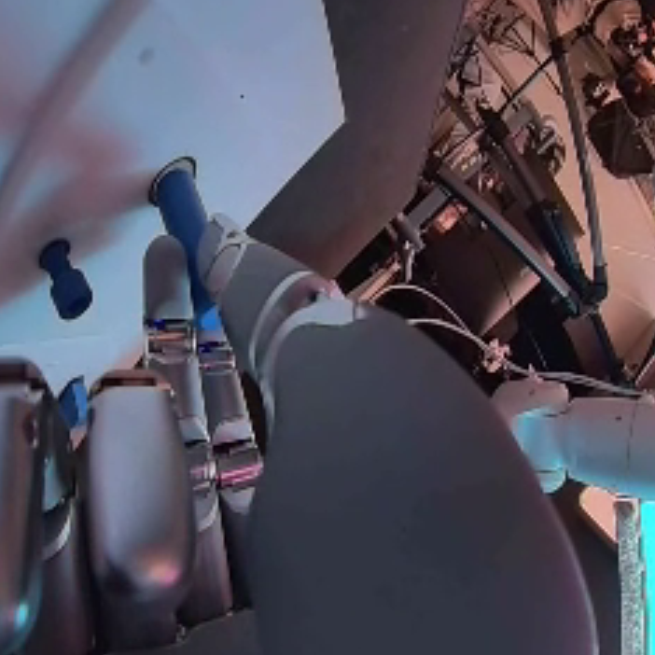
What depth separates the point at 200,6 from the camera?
3.75 inches

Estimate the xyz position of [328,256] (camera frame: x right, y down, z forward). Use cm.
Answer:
(0.2, -7.7, 50.6)

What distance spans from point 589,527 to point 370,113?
2.50 metres

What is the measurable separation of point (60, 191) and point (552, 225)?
0.71 meters

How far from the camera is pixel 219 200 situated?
186mm

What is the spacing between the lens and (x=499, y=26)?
218.0cm

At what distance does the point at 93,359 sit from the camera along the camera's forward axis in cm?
19.0

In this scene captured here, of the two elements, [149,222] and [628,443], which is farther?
[628,443]

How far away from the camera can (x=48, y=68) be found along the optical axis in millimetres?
70

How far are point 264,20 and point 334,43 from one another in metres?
0.05

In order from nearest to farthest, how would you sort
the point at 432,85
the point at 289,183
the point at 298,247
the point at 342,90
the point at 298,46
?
the point at 298,46, the point at 342,90, the point at 289,183, the point at 432,85, the point at 298,247

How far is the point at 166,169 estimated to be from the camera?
0.438 feet

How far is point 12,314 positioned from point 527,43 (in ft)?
9.88

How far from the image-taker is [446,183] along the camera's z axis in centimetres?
61.4

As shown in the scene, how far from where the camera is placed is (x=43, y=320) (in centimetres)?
13.0

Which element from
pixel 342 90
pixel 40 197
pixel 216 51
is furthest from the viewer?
pixel 342 90

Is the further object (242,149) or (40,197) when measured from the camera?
(242,149)

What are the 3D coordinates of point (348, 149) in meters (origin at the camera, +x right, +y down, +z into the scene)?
(0.017, -0.110, 0.281)

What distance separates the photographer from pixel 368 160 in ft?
1.10

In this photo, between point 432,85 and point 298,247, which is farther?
point 298,247

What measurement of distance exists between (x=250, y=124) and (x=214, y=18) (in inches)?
2.29

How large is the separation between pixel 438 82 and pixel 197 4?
26.8cm

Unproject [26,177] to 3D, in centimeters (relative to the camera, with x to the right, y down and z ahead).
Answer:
(-8.4, -3.7, 8.3)
